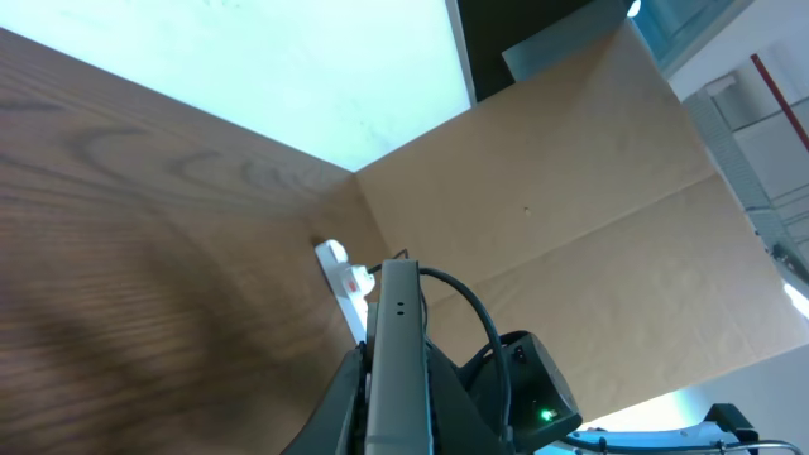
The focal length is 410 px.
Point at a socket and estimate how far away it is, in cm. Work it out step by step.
Pixel: (341, 273)
Edges: (335, 296), (373, 277)
Apparent size = sqrt((373 - 335)^2 + (296 - 277)^2) = 42 px
Real size: about 7.0 cm
Depth = focal length * real size / apparent size = 410 * 7.0 / 42 = 68.3 cm
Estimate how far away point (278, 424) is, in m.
0.411
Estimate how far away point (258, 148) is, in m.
0.657
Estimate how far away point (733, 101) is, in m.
2.709
